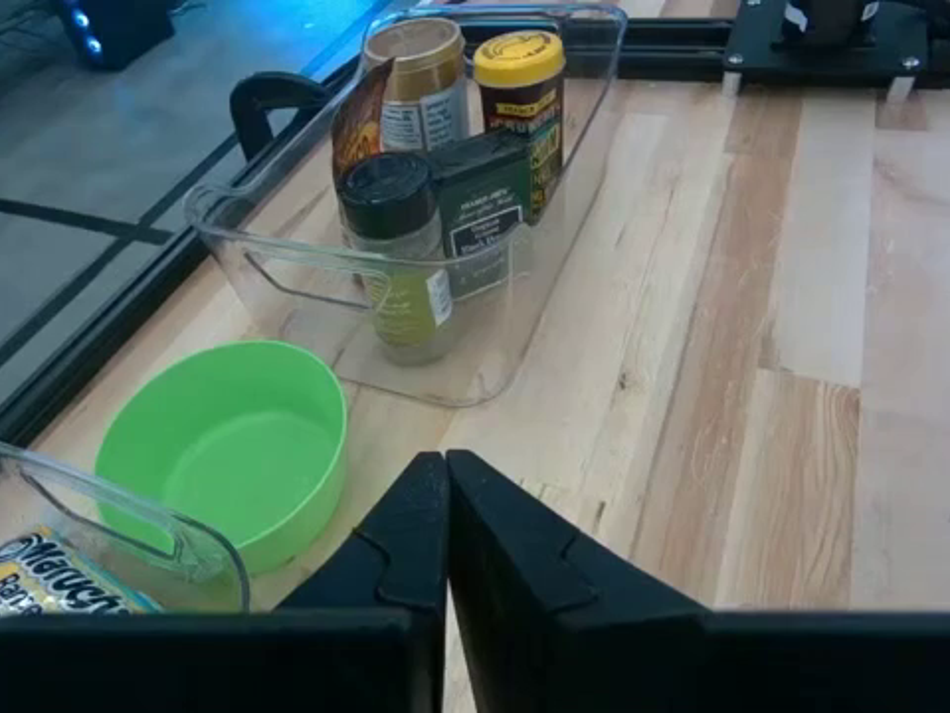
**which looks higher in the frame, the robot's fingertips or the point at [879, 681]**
The robot's fingertips.

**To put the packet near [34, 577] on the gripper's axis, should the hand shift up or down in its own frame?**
Down.

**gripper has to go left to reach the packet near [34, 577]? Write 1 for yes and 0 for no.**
1

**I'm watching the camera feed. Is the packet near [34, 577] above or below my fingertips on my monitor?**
Below.

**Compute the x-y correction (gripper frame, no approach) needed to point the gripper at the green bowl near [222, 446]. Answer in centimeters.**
Left: 10.1cm, down: 10.3cm.

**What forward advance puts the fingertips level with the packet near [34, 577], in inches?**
3.0in.

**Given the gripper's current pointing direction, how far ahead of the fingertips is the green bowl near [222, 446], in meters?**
0.210m.

